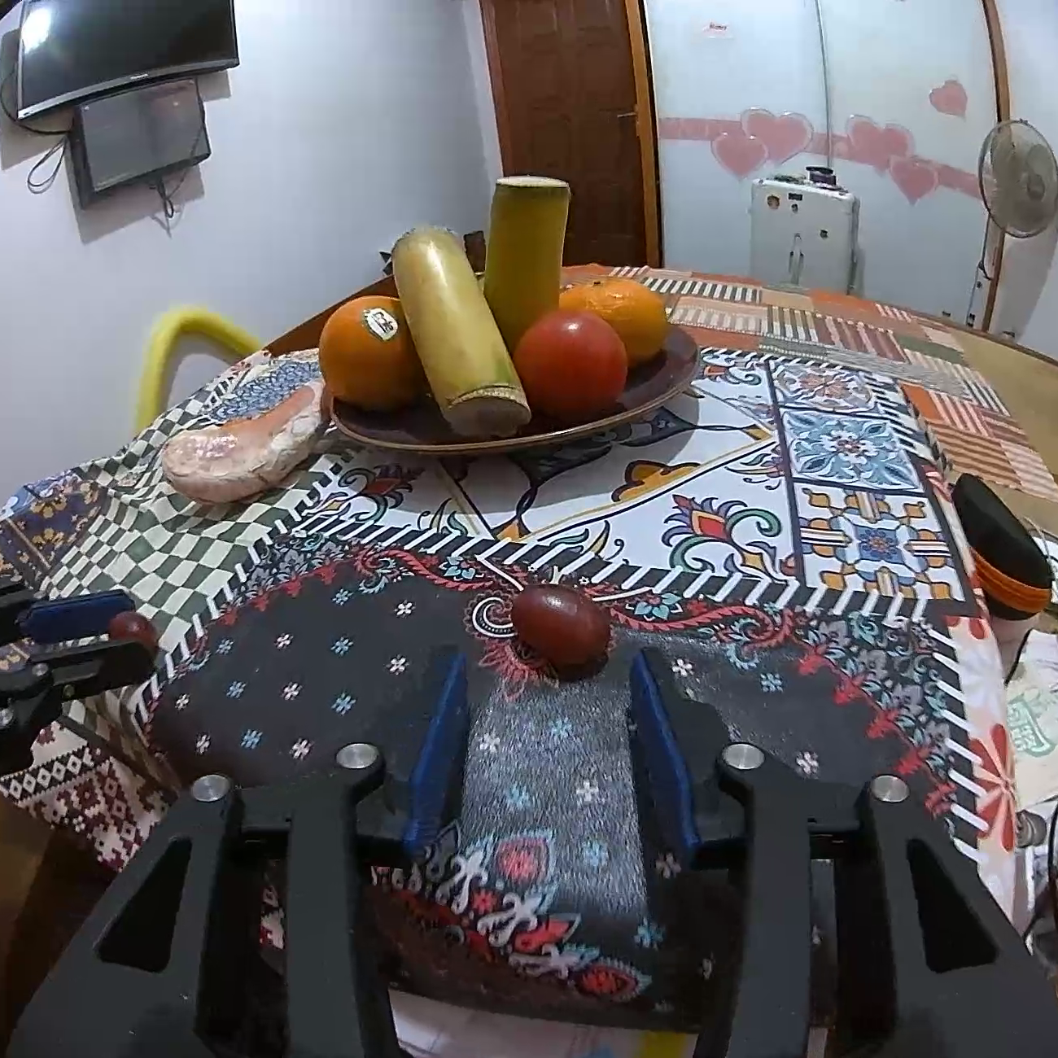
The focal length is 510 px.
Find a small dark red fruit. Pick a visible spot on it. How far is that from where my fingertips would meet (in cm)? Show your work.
Where the fingertips would meet: at (548, 679), depth ≈ 12.9 cm
Small dark red fruit: at (557, 622), depth ≈ 13.3 cm
Forward = object depth - fingertip depth = 13.3 - 12.9 = 0.4 cm
Right of the fingertips ≈ 0.2 cm
Down from the fingertips ≈ -1.5 cm
Straight-line distance = √(forward² + right² + down²) = √(0.4² + 0.2² + (-1.5)²) = 1.6 cm
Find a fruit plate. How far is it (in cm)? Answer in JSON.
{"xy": [417, 427], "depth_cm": 23.0}
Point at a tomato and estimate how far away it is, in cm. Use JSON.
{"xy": [570, 361], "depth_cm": 19.2}
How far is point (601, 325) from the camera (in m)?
0.197
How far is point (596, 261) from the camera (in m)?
2.470
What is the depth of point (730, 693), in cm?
12.7
